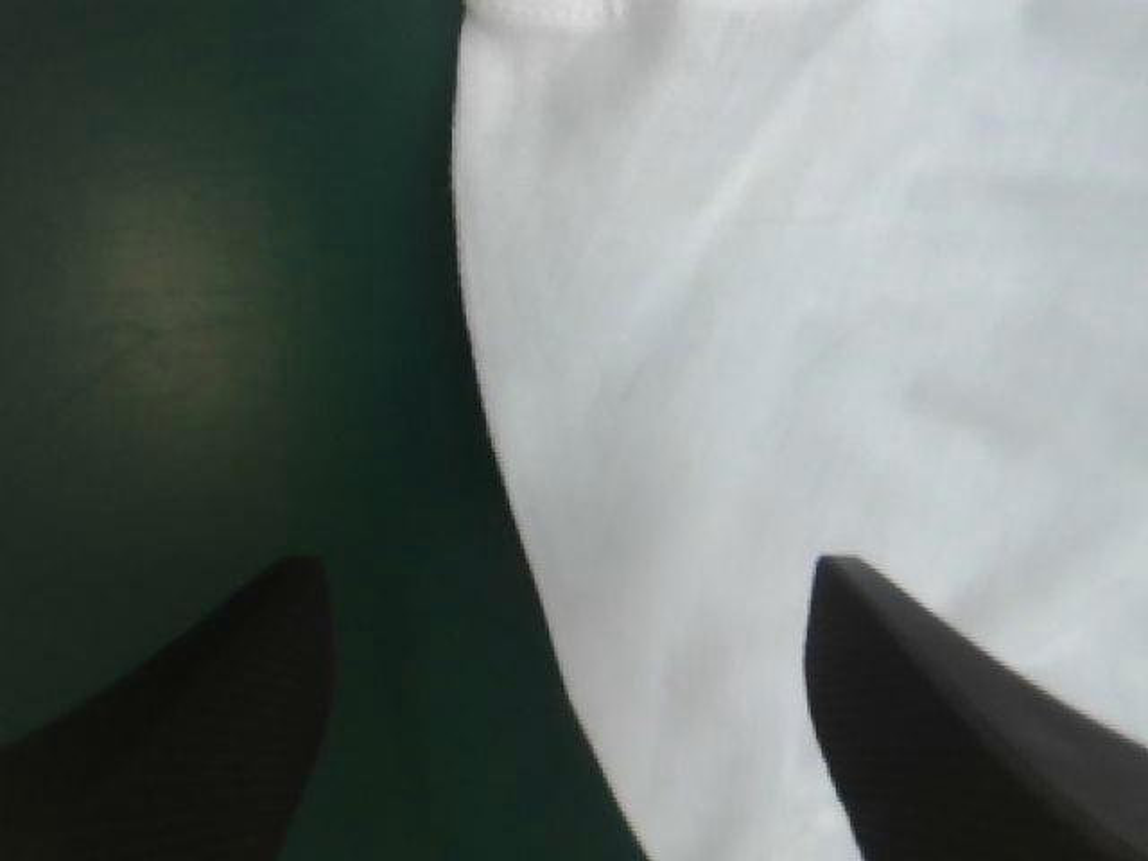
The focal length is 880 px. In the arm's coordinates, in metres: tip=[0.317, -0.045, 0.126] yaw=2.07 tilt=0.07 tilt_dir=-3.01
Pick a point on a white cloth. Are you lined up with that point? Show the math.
White cloth: pixel (808, 255)
Spot straight below the gripper: (566, 473)
Gap right in the picture ≈ 0.044 m
Gap up in the picture ≈ 0.040 m
Picture right, in the arm's axes = (cos(yaw), sin(yaw)) = (cos(2.07), sin(2.07)) = (-0.479, 0.878)
Picture up, in the arm's axes = (-sin(yaw), cos(yaw)) = (-0.878, -0.479)
Move = gap right · picture right + gap up · picture up = 0.044 · (-0.479, 0.878) + 0.040 · (-0.878, -0.479) = (-0.056, 0.019) m
Goal = tip + move = (0.317, -0.045) + (-0.056, 0.019) = (0.261, -0.026) m
Length of the move = √((-0.056)² + 0.019²) = 0.059 m
Lined up (within 0.02 m)? 0.059 ≥ 0.02, so no
